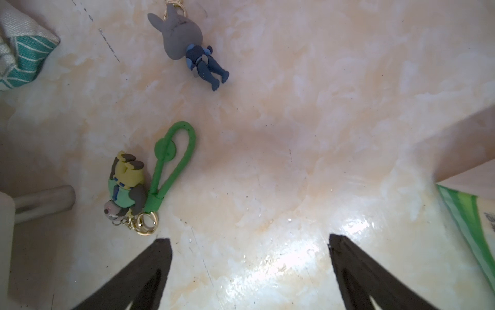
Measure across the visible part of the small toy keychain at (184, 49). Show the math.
Physical size ≈ 3.3 cm
Edge pixels: (171, 58), (202, 38)
Size in pixels = √((202 - 171)² + (58 - 38)²) = 37 px
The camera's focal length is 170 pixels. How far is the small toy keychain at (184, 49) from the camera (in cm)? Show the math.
Depth = focal length · physical size / size in pixels = 170 · 3.3 / 37 = 15.2 cm
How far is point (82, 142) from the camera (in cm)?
19.5
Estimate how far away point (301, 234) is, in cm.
15.5
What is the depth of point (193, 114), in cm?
17.0
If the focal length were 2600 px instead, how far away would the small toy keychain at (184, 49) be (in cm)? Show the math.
Depth = focal length · physical size / size in pixels = 2600 · 3.3 / 37 = 231.9 cm
